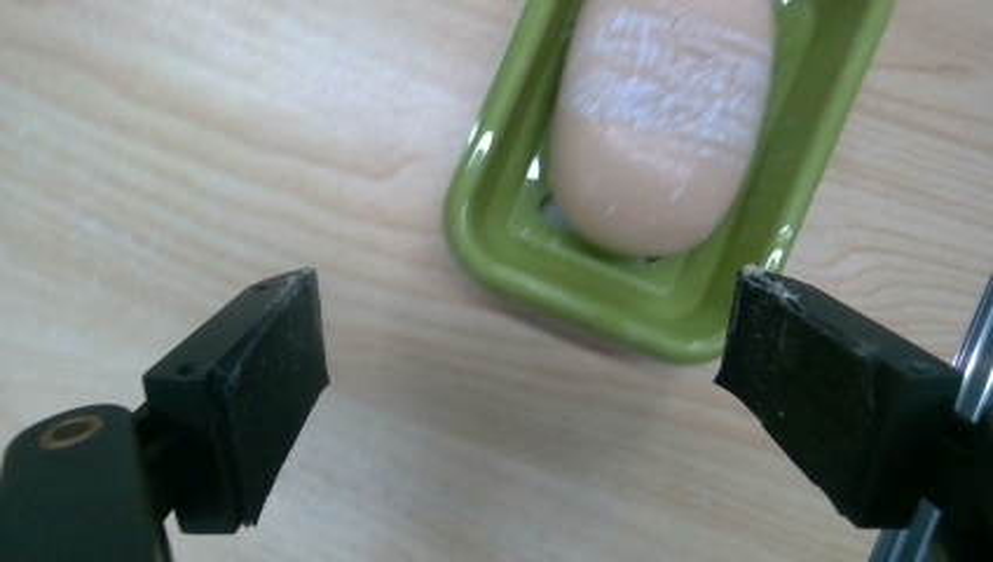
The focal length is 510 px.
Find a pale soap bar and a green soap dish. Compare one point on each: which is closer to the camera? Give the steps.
Pale soap bar: at (666, 76), depth ≈ 13.2 cm
Green soap dish: at (652, 303), depth ≈ 15.8 cm
Compare the depths: 13.2 < 15.8
Answer: pale soap bar
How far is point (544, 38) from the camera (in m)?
0.134
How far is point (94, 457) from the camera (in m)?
0.055
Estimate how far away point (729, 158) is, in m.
0.134
